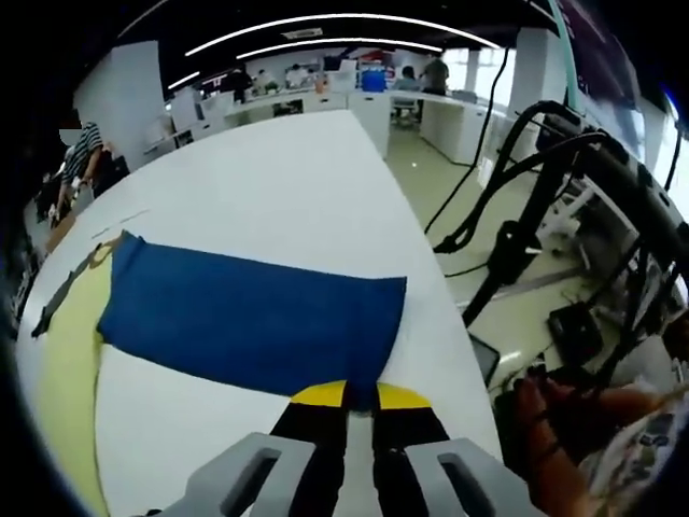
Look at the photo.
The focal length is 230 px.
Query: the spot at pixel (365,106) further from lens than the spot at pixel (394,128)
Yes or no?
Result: No.
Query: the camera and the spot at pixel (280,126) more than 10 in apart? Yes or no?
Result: Yes.
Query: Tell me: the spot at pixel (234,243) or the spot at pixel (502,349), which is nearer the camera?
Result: The spot at pixel (234,243).
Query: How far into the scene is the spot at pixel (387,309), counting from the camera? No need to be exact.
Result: About 6 in.
